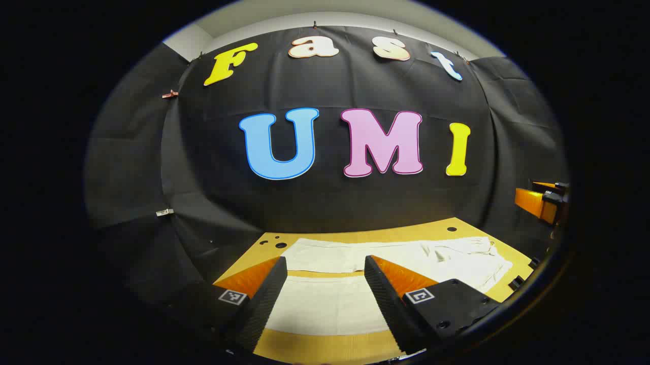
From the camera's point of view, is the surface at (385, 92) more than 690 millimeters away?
no
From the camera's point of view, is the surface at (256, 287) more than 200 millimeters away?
no
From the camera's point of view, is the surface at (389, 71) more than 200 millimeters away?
yes
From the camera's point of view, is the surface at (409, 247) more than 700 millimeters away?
no
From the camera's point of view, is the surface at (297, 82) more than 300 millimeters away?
yes
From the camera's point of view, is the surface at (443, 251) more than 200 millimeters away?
yes
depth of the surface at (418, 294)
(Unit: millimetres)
63 millimeters
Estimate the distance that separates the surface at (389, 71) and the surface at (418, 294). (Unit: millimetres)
761 millimeters
